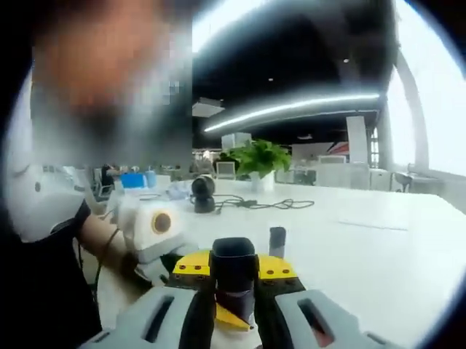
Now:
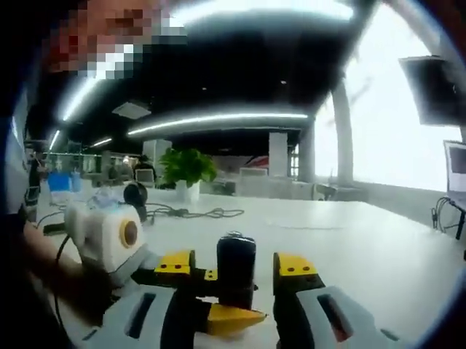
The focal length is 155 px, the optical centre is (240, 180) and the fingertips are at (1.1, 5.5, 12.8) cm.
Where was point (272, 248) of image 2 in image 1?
[327, 246]
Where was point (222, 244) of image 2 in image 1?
[218, 246]
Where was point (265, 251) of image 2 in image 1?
[318, 249]
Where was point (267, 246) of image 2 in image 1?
[323, 244]
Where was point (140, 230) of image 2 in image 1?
[176, 220]
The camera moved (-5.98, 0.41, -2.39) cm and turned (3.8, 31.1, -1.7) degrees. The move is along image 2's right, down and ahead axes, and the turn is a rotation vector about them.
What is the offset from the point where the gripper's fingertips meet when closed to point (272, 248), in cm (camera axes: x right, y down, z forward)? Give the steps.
Same point in image 1: (327, 246)
Lens distortion: too large to triangulate
Depth ≈ 34.7 cm
Right of the camera ≈ 7.9 cm
Down from the camera ≈ 16.7 cm
Offset = (right, down, depth) − fingertips = (7.9, 16.7, 34.7) − (1.1, 5.5, 12.8) = (6.8, 11.2, 21.9) cm
Would closing now pinch that exact spot? no
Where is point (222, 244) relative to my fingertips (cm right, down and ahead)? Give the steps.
Same point in image 1: (218, 246)
Lens distortion: small
Without the rotation = (218, 246) rotated by (-3.8, -31.1, 1.7) degrees = (107, 278)
Parallax in x = 107 − 222 = -115 px
Pixels from centre = 107 − 240 = -133 px
Depth = (focal length × move right − pixels from centre × move ahead) ÷ parallax = (155 × (-5.98) − (-133) × (-2.39)) ÷ (-115) = (-926.9 − 317.87) ÷ (-115) = -1244.77 ÷ (-115) = 10.8 cm
Right of the camera ≈ -1.4 cm
Down from the camera ≈ 4.9 cm
Offset = (right, down, depth) − fingertips = (-1.4, 4.9, 10.8) − (1.1, 5.5, 12.8) = (-2.5, -0.6, -2.0) cm
Would closing now pinch that exact spot? maybe
